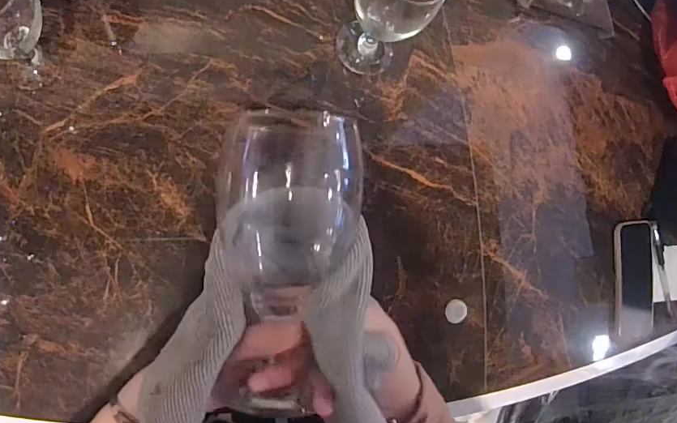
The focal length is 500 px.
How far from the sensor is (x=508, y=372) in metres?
0.520

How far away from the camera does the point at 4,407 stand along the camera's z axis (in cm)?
37.9

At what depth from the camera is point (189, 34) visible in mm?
479

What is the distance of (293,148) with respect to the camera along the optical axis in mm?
283

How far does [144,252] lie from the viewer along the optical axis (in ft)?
1.447

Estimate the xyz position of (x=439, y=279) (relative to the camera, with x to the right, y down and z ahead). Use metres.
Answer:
(0.106, 0.072, 0.513)

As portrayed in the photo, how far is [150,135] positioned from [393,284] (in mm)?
282

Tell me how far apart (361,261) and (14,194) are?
35.8 cm

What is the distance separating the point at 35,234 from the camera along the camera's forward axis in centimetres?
41.3

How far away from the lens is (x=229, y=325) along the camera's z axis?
0.250m

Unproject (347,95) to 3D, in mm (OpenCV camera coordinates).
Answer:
(11, -119, 513)

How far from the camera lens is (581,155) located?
58.6 centimetres

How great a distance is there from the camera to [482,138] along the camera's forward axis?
21.69 inches

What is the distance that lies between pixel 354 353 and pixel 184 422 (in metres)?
0.093

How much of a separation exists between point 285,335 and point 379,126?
31.5 centimetres

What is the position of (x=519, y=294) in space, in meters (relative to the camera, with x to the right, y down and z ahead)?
(0.207, 0.096, 0.536)

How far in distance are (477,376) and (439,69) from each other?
34.0 cm

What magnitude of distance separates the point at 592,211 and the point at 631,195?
3.40 inches
